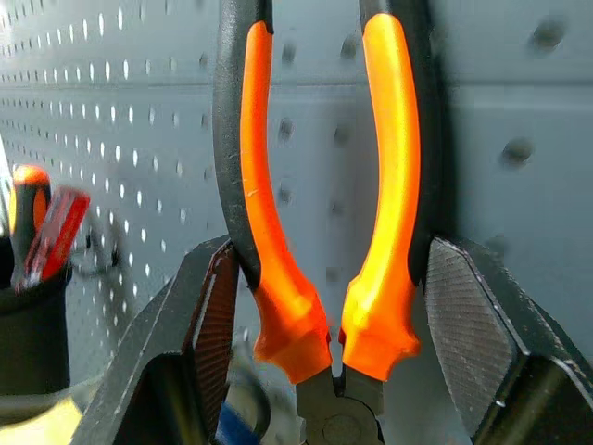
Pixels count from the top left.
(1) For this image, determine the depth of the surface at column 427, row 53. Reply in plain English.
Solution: The camera is 7.9 cm from the surface at column 427, row 53.
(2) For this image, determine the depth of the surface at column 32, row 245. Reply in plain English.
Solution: The camera is 22.5 cm from the surface at column 32, row 245.
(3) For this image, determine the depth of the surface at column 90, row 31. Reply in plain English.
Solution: The camera is 20.6 cm from the surface at column 90, row 31.
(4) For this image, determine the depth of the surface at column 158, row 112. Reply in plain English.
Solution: The camera is 17.5 cm from the surface at column 158, row 112.
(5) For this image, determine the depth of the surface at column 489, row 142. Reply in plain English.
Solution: The camera is 8.3 cm from the surface at column 489, row 142.
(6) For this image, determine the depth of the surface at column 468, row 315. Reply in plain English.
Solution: The camera is 7.1 cm from the surface at column 468, row 315.
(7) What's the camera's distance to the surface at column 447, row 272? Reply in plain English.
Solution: Depth: 8.0 cm.
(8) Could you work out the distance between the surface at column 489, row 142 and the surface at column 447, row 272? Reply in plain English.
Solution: Somewhere around 3.2 cm.
